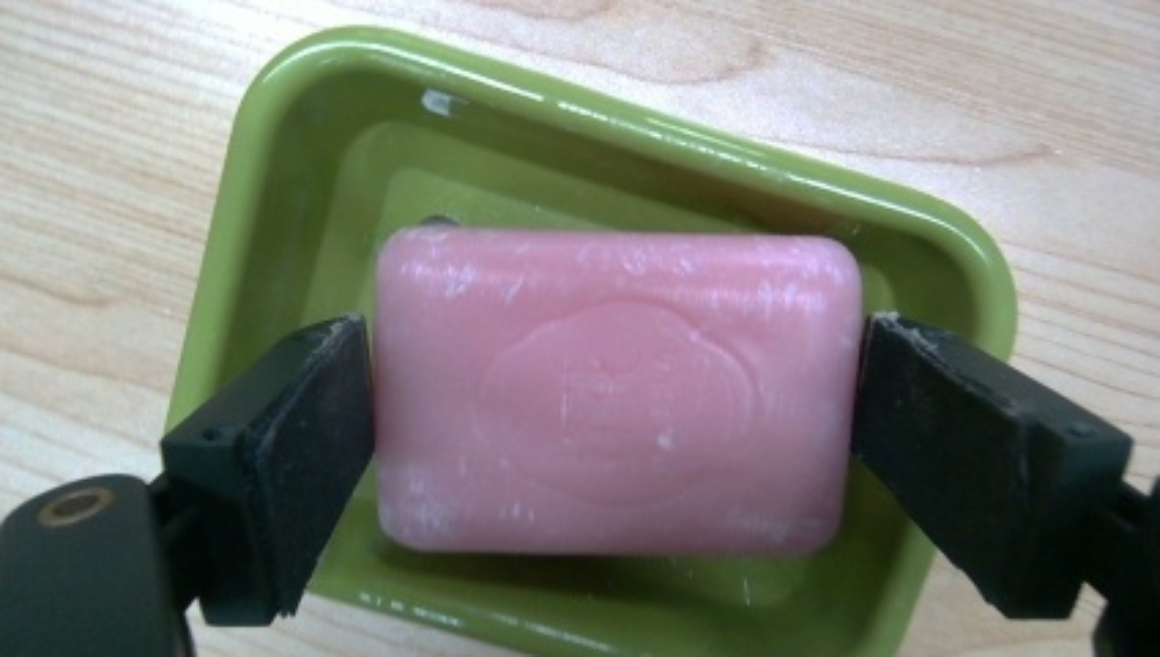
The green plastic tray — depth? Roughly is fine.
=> 11 cm
